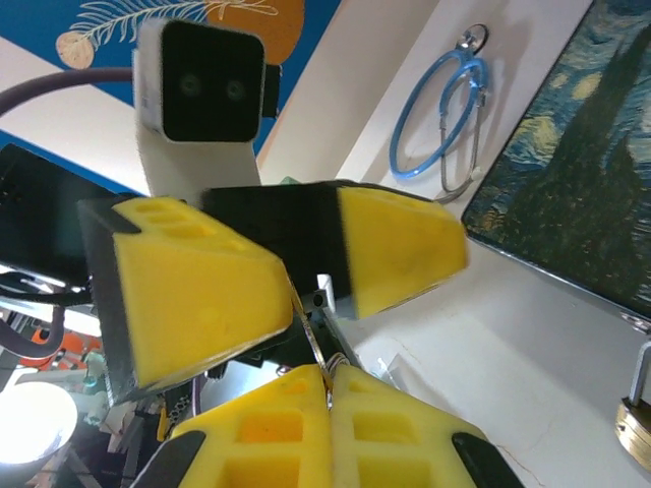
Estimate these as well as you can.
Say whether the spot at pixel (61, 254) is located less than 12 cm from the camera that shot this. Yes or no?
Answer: no
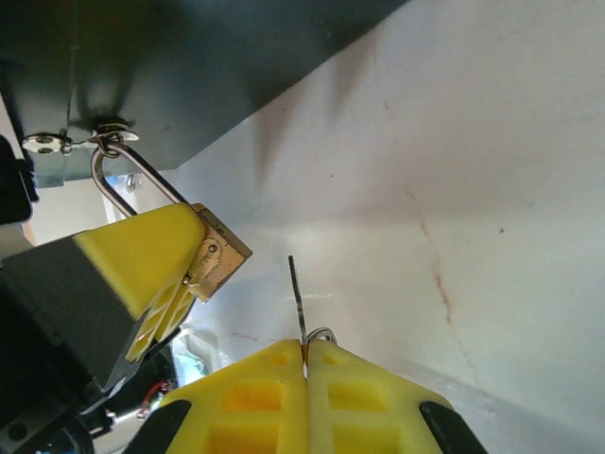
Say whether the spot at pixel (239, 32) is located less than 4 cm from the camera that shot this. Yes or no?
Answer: no
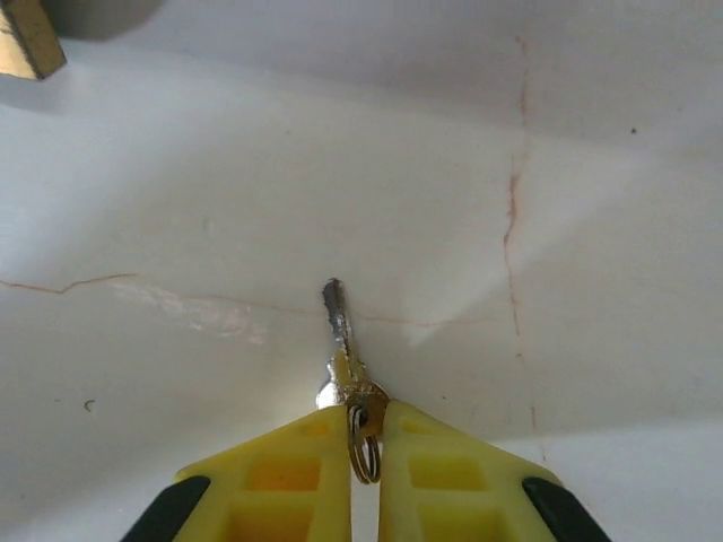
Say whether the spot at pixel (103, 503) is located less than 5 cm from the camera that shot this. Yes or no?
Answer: no
